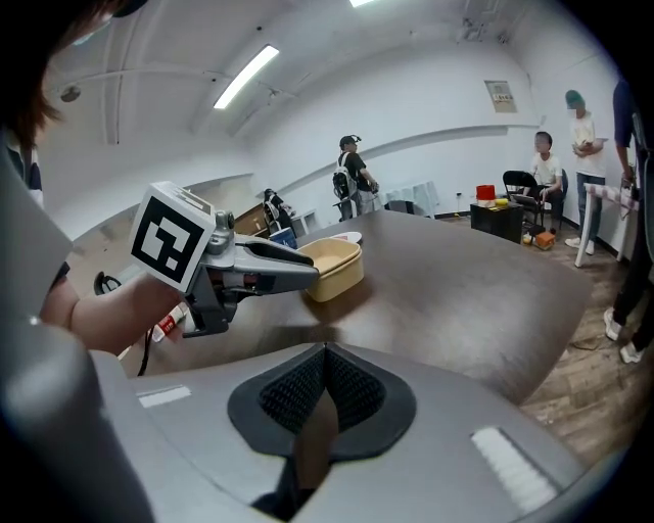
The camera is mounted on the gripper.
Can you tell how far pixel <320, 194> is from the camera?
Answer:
Approx. 10.2 ft.
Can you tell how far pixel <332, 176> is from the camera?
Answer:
Approx. 9.2 ft.
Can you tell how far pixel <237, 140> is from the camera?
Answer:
Approx. 8.9 ft.
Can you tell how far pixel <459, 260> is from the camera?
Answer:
Approx. 0.7 ft.
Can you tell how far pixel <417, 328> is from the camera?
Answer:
Approx. 0.5 ft.
